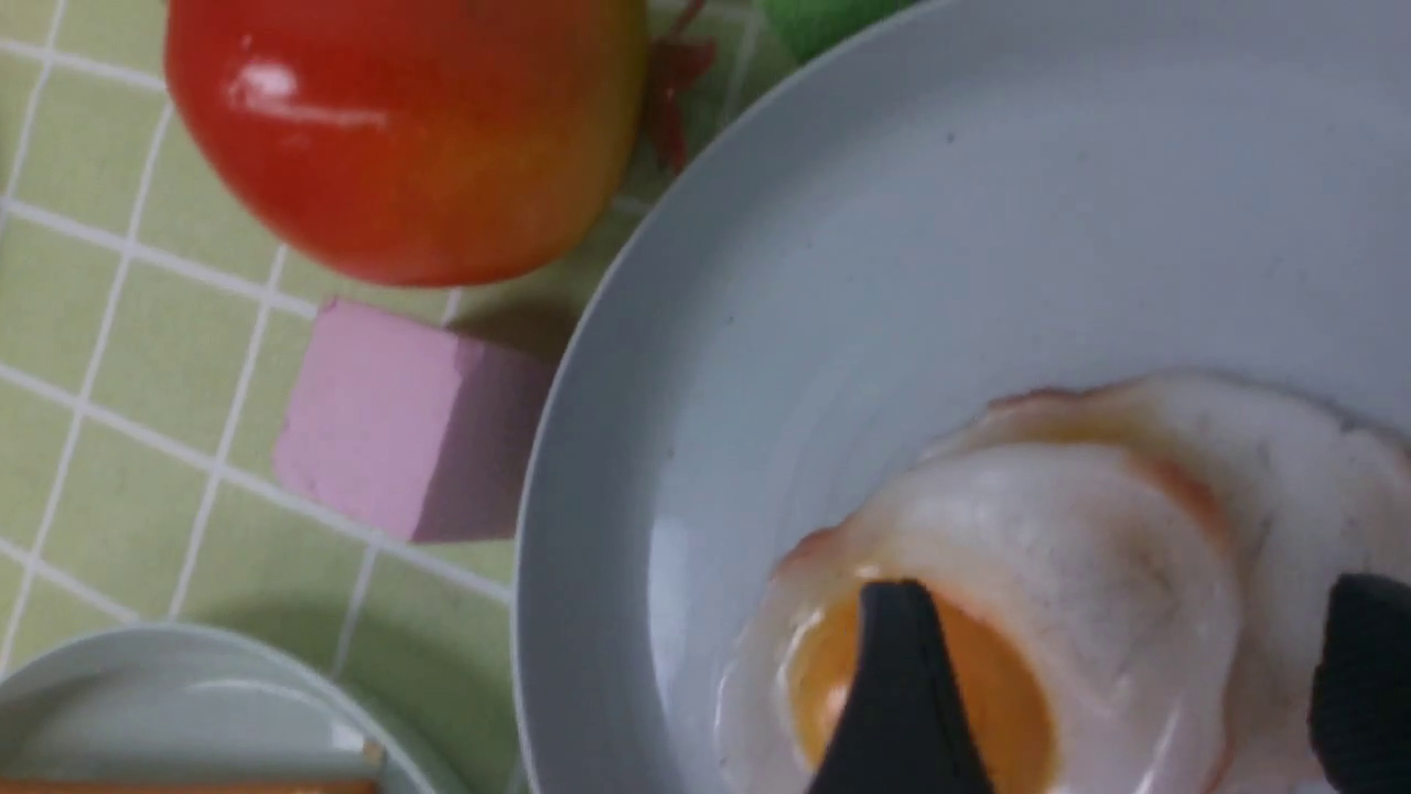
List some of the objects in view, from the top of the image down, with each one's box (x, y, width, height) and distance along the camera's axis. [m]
- gray plate: [516, 0, 895, 794], 0.174 m
- red apple: [165, 0, 548, 286], 0.146 m
- pink cube: [273, 300, 280, 243], 0.174 m
- fried egg: [717, 372, 694, 422], 0.143 m
- gray plate: [0, 624, 462, 170], 0.227 m

